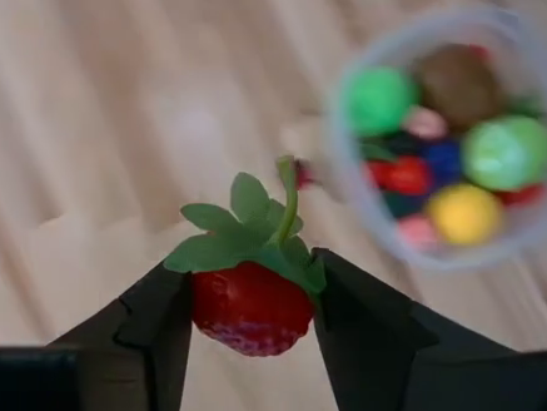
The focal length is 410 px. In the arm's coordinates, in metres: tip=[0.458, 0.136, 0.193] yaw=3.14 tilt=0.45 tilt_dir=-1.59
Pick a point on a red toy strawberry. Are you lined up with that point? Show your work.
Red toy strawberry: pixel (248, 308)
Spot straight below the gripper: (259, 270)
Error right in the image ~ -0.005 m
Error up in the image ~ -0.007 m
Image right, in the arm's axes = (cos(yaw), sin(yaw)) = (cos(3.14), sin(3.14)) = (-1.000, 0.002)
Image up, in the arm's axes = (-sin(yaw), cos(yaw)) = (-0.002, -1.000)
Move = error right * image right + error up * image up = -0.005 * (-1.000, 0.002) + (-0.007) * (-0.002, -1.000) = (0.005, 0.007) m
New position = tip + move = (0.458, 0.136) + (0.005, 0.007) = (0.463, 0.143) m
Length of the move = sqrt(0.005**2 + 0.007**2) = 0.009 m
Lined up (within 0.02 m)? 0.009 < 0.02, so yes
